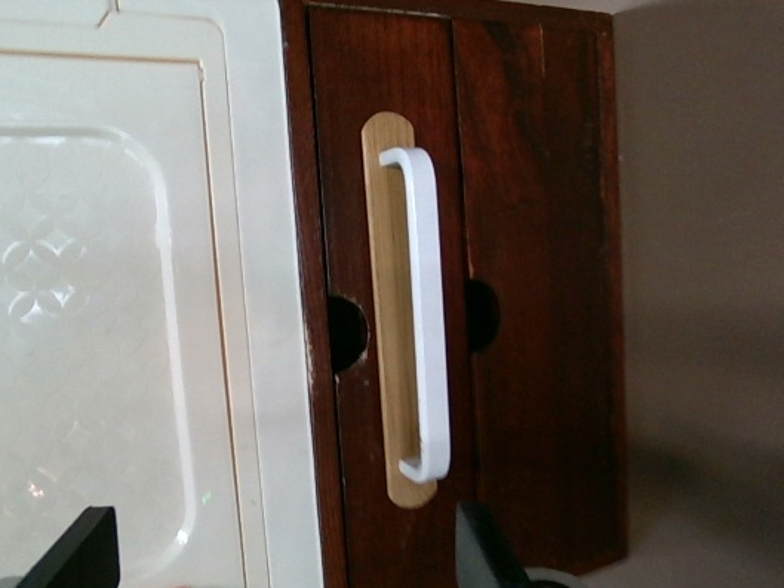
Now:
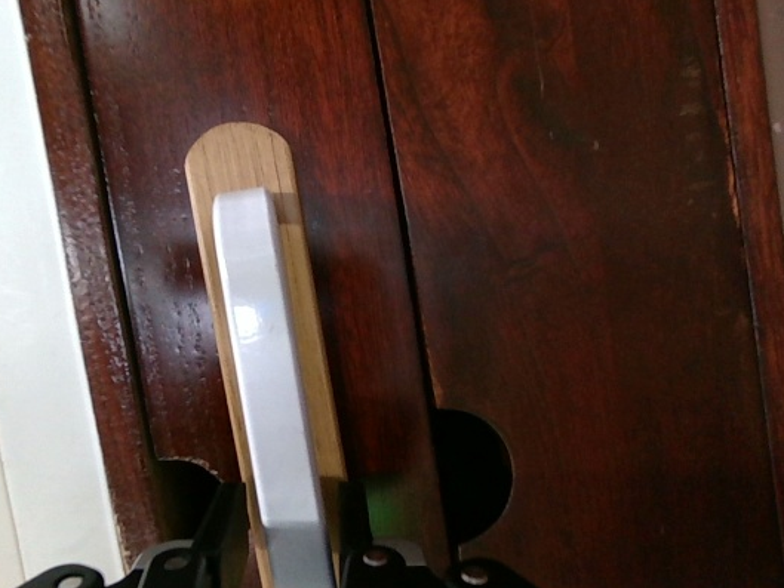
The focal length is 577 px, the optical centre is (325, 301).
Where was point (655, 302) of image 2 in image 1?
[567, 235]
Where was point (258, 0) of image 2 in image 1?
[403, 49]
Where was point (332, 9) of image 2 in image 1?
[437, 62]
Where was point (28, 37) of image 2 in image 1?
[285, 45]
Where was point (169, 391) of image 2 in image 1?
[340, 254]
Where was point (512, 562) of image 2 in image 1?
[497, 365]
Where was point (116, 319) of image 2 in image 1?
[315, 211]
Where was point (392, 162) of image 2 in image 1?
[457, 146]
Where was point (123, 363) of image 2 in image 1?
[317, 237]
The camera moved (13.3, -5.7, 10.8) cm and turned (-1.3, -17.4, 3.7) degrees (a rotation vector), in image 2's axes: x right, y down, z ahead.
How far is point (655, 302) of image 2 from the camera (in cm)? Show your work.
Match in image 1: (567, 235)
Lens distortion: small
Corrected for the turn = (567, 235) rotated by (1.3, 17.4, -3.7) degrees = (806, 181)
Parallax in x = 806 - 655 = 151 px
Pixels from centre = 806 - 325 = 481 px
Depth = (focal length * move right - pixels from centre * move ahead) / parallax = (577 * 13.3 - 481 * 10.8) / 151 = (7674.1 - 5194.8) / 151 = 2479.3 / 151 = 16.4 cm
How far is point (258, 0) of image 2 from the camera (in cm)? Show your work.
Match in image 1: (403, 49)
Lens distortion: small
Corrected for the turn = (403, 49) rotated by (1.3, 17.4, -3.7) degrees = (578, -1)
Parallax in x = 578 - 258 = 320 px
Pixels from centre = 578 - 325 = 253 px
Depth = (focal length * move right - pixels from centre * move ahead) / parallax = (577 * 13.3 - 253 * 10.8) / 320 = (7674.1 - 2732.4) / 320 = 4941.7 / 320 = 15.4 cm
